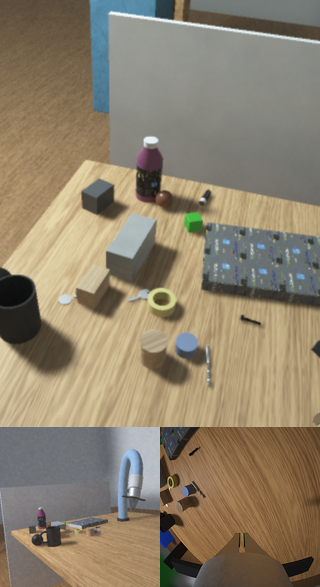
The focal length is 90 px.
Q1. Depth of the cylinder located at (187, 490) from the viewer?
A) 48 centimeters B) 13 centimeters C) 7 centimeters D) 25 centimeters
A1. D

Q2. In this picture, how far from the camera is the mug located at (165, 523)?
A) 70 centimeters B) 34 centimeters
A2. B

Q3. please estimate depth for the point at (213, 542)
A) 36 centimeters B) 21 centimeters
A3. A

